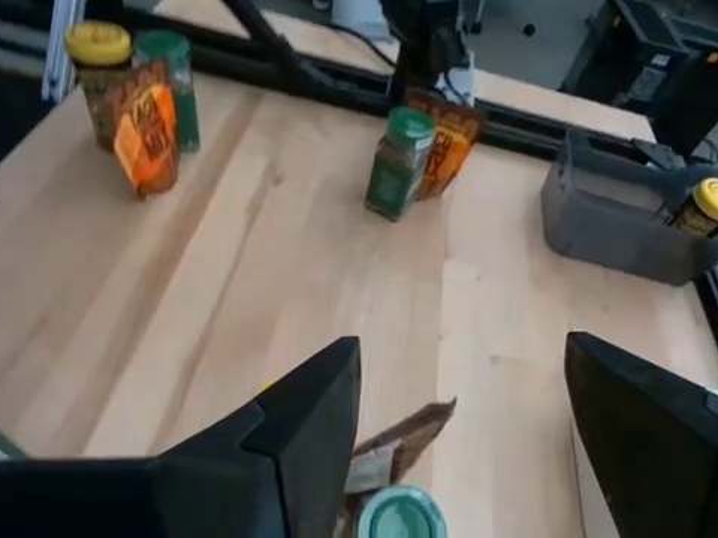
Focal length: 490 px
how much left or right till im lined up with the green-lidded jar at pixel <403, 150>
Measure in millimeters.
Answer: Left: 19 millimeters
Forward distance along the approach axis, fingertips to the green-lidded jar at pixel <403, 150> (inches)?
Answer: Around 13.9 inches
